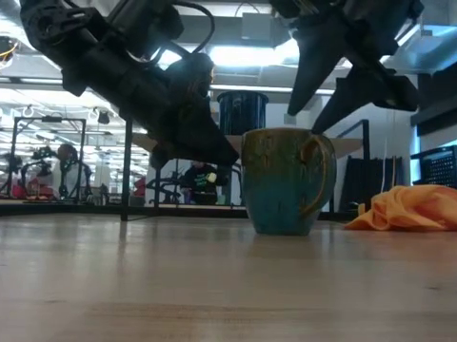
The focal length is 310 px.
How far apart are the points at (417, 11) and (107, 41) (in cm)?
32.5
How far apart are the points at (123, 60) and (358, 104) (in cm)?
25.9
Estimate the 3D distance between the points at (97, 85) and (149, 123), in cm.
7.1
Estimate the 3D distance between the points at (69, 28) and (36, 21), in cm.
3.9
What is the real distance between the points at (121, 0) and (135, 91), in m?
0.12
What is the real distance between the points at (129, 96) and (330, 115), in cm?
21.5
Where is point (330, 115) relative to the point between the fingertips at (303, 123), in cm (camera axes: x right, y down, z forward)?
2.7, -0.7, -0.1
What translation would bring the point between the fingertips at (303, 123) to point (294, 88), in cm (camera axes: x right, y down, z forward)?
-1.0, -3.1, -0.9
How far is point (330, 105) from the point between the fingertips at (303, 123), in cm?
3.6
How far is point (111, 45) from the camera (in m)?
0.36
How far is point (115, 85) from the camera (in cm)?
34.7
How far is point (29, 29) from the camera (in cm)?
34.9
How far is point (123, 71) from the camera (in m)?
0.35
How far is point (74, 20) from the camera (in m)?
0.34
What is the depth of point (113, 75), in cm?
34.5
